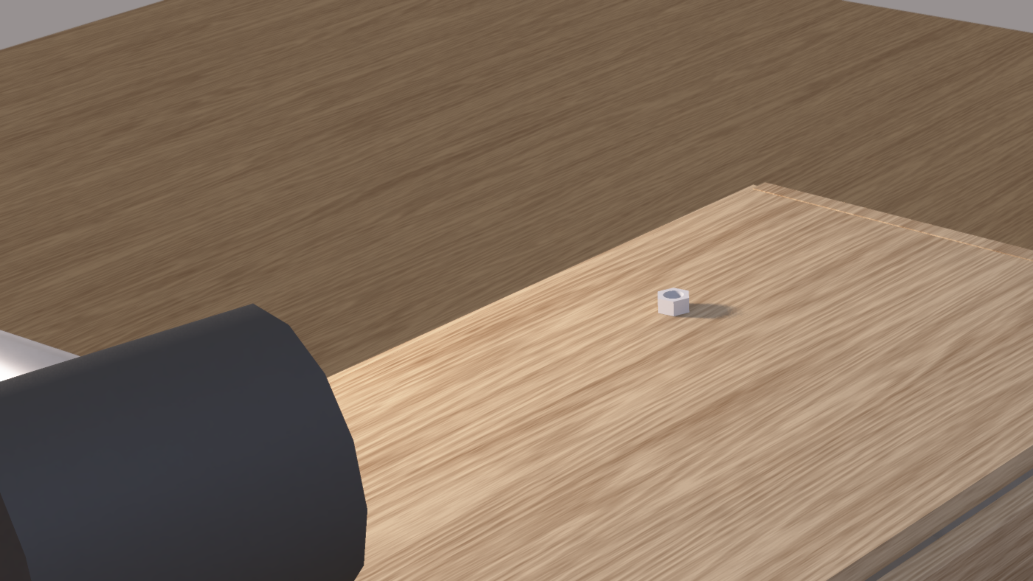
In this image, the depth of pixel 859,463 is roughly 81 centimeters.
The distance between the camera and the nut at pixel 673,301 comes out to 94 centimeters.
The distance between the lens and pixel 464,122 is 532 centimeters.
